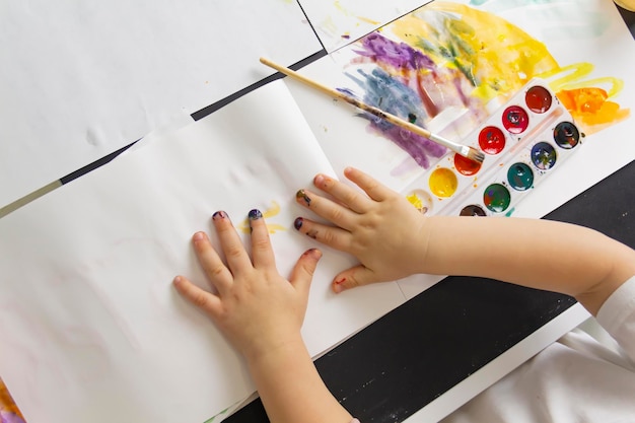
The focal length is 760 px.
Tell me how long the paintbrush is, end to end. 17.8 cm.
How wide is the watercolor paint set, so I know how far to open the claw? 6.2 cm.
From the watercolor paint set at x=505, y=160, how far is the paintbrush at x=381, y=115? 9.7 cm.
